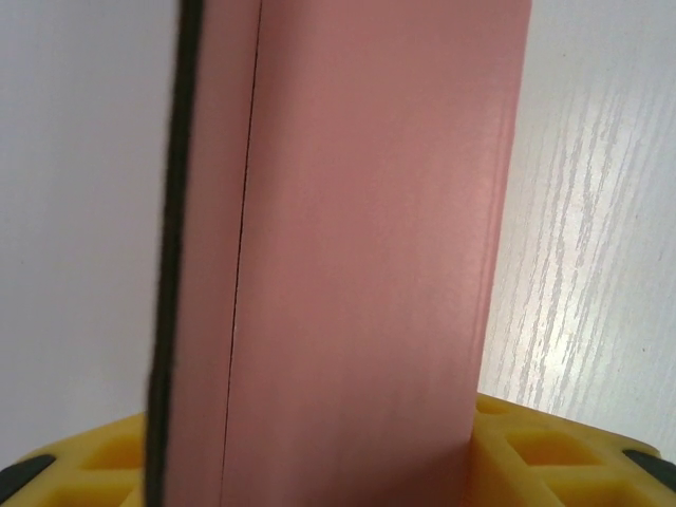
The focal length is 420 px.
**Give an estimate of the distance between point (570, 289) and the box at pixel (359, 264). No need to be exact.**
5 inches

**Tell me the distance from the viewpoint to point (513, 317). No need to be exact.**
6 inches

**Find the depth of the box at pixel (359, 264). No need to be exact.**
2 inches

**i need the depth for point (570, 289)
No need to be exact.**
6 inches

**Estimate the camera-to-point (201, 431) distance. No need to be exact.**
2 inches

